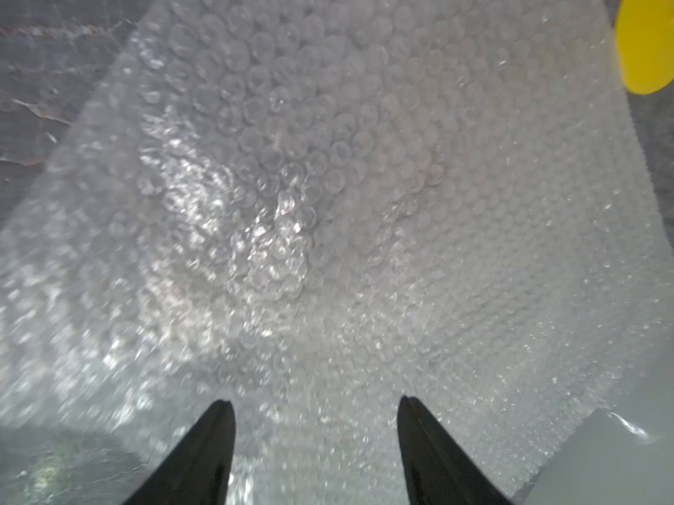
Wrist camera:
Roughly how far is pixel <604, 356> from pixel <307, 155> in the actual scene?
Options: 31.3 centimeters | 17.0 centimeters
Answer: 31.3 centimeters
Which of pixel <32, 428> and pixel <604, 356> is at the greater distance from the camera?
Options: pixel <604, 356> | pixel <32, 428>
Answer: pixel <604, 356>
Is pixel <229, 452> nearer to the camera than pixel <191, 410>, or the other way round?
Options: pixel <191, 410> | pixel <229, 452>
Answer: pixel <229, 452>
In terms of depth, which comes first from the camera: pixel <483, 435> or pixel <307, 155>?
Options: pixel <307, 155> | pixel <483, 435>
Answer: pixel <307, 155>
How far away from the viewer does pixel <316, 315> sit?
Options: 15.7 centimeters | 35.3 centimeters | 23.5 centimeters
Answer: 15.7 centimeters
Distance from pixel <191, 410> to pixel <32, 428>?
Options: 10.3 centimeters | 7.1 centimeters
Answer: 7.1 centimeters
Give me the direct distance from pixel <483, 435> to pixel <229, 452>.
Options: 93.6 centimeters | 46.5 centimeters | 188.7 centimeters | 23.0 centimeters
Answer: 23.0 centimeters
